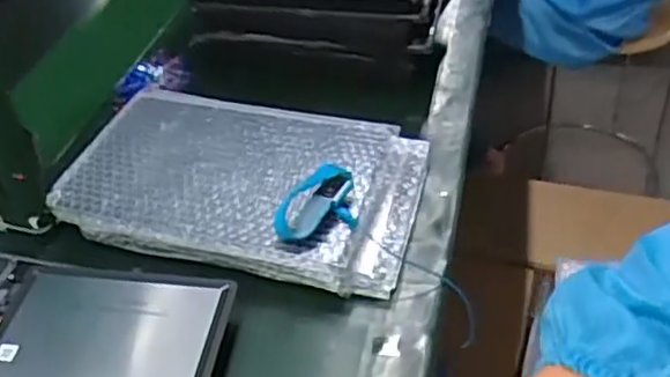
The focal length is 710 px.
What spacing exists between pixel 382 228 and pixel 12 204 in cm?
30.4

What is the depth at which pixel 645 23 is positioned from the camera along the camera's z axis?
129.6 centimetres

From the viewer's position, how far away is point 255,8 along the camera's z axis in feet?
2.38

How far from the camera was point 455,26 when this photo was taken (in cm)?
82.4

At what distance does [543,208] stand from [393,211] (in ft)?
2.52

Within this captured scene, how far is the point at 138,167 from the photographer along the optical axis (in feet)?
2.01

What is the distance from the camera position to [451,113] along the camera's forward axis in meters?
0.72

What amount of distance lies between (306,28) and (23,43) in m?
0.62

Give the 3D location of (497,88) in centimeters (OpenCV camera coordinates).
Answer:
(34.7, -21.4, 152.2)

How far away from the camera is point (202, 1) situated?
2.404ft

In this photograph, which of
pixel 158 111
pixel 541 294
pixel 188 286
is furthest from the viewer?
pixel 541 294

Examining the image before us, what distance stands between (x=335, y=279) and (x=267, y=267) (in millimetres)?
55

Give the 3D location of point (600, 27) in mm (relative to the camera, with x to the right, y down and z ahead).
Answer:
(452, -275, 1213)

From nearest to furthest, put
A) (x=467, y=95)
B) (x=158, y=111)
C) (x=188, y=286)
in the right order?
(x=188, y=286)
(x=158, y=111)
(x=467, y=95)

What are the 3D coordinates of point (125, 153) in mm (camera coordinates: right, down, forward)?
(-185, -31, 628)

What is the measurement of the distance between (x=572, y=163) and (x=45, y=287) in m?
1.57

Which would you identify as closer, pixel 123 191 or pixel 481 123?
pixel 123 191

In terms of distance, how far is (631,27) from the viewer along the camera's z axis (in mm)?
1273

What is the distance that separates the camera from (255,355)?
21.57 inches

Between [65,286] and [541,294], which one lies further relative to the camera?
[541,294]

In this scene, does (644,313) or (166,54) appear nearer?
(644,313)

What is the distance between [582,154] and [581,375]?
1.58 metres

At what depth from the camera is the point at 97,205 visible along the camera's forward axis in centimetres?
58.0
